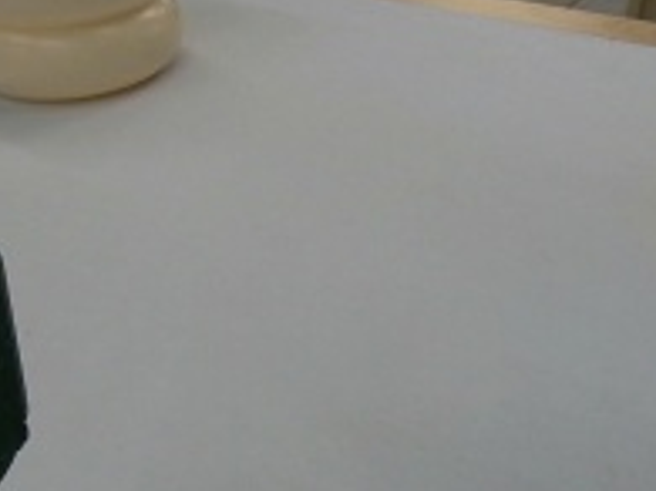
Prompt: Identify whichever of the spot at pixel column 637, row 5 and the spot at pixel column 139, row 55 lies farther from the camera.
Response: spot at pixel column 637, row 5

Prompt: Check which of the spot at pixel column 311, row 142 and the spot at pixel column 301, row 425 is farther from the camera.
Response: spot at pixel column 311, row 142

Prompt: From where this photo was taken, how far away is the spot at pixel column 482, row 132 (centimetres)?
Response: 29.3

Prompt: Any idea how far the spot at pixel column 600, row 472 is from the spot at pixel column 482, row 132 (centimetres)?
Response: 16.5

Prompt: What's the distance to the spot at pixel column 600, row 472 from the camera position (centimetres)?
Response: 15.8

